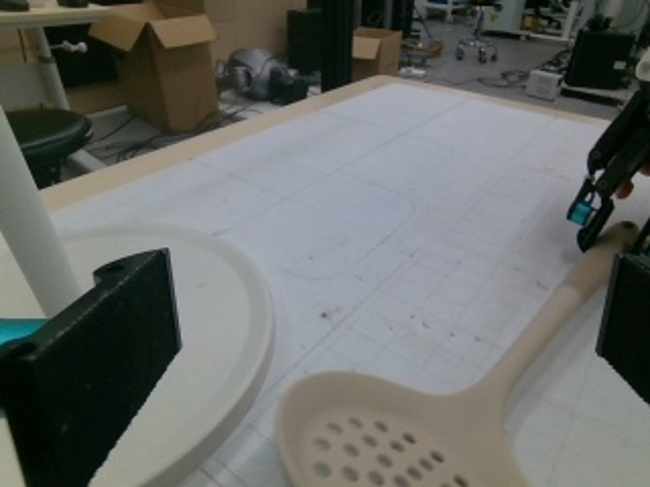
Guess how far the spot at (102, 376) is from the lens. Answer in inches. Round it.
3in
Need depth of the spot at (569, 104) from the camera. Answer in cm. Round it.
272cm
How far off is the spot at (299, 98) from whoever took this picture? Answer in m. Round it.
2.46m
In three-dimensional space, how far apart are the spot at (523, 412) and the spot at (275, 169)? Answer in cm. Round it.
30cm
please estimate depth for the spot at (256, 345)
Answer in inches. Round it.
9in
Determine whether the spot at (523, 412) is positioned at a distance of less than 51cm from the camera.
Yes
